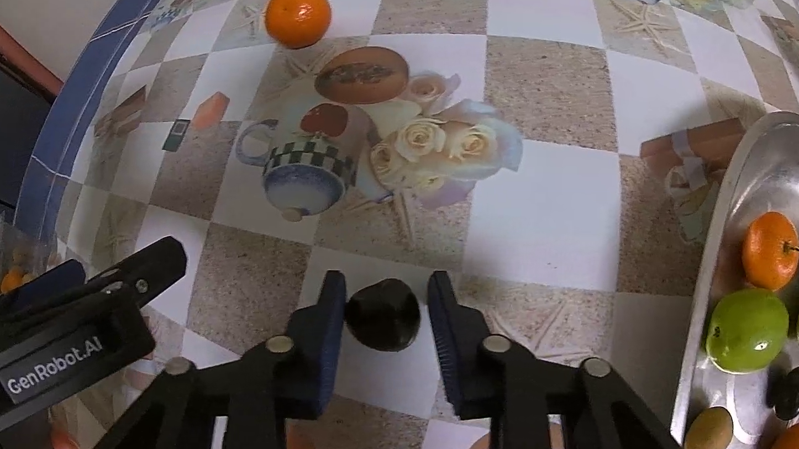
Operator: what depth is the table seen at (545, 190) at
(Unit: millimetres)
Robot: about 131 millimetres
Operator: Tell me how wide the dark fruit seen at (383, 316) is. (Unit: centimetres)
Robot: about 2.7 centimetres
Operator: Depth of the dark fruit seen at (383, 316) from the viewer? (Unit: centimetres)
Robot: about 10.9 centimetres
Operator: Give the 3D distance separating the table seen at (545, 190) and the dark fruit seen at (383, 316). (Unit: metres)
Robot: about 0.083 metres
